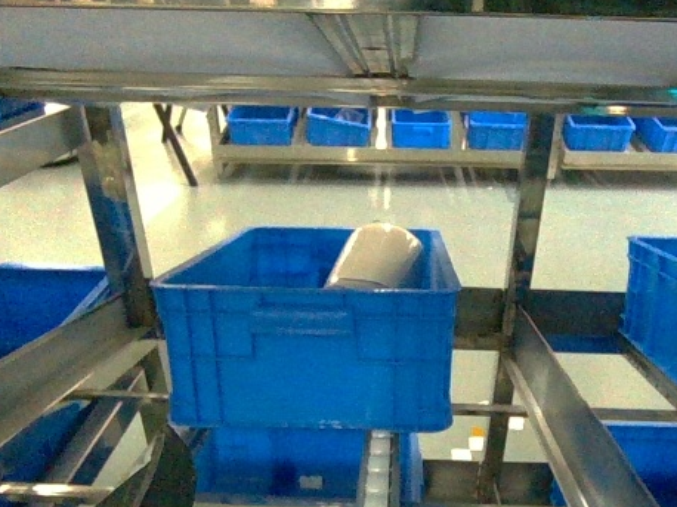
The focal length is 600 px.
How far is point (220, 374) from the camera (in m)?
0.64
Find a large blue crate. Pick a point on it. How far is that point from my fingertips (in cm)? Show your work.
Where the fingertips would meet: pixel (445, 466), depth: about 10.0 cm
Large blue crate: pixel (271, 351), depth: about 62.8 cm
Ahead = object depth - fingertip depth = 62.8 - 10.0 = 52.8 cm
Right of the fingertips: about -13.6 cm
Down from the fingertips: about -0.1 cm
Straight-line distance = sqrt(ahead^2 + right^2 + down^2) = sqrt(52.8^2 + (-13.6)^2 + (-0.1)^2) = 54.5 cm
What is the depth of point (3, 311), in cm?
110.2
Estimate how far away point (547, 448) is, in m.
0.70
